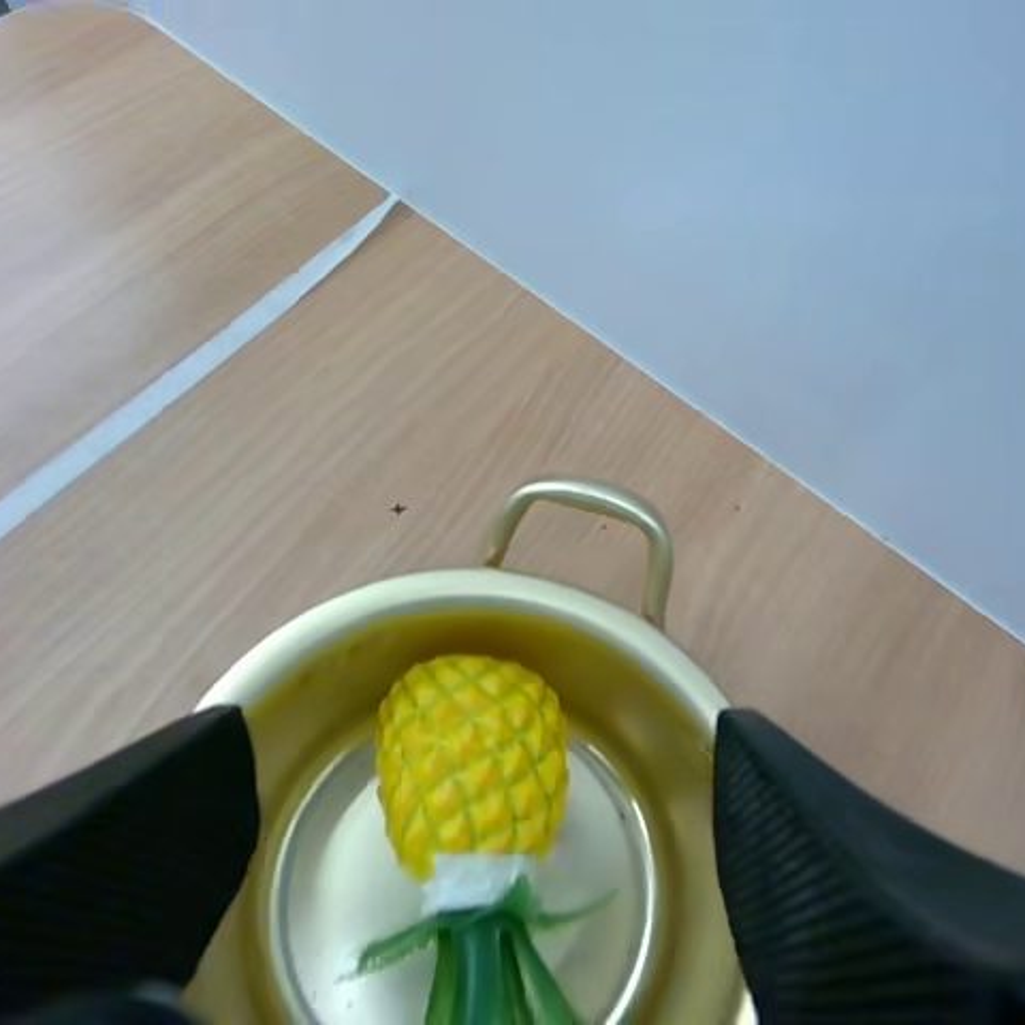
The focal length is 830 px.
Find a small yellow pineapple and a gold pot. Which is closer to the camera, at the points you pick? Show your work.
Small yellow pineapple: pixel (470, 724), depth ≈ 22.9 cm
Gold pot: pixel (650, 959), depth ≈ 26.0 cm
Depths: 22.9 < 26.0
Answer: small yellow pineapple
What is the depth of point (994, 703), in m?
0.313
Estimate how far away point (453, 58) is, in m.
0.329
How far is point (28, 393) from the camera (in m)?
0.321
